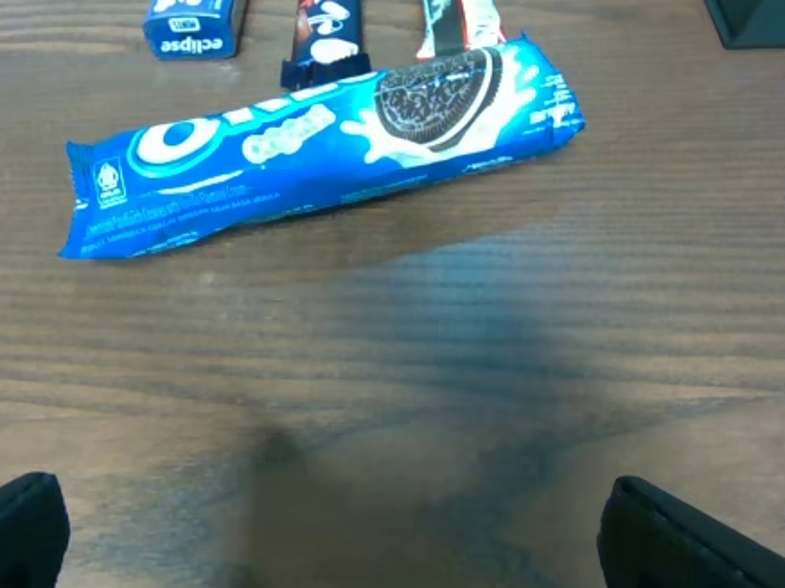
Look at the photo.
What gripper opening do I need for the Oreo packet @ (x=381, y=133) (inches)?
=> 1.6 inches
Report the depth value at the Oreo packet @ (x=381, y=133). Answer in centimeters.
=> 19.3 centimeters
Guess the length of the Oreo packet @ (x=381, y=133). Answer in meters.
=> 0.170 meters
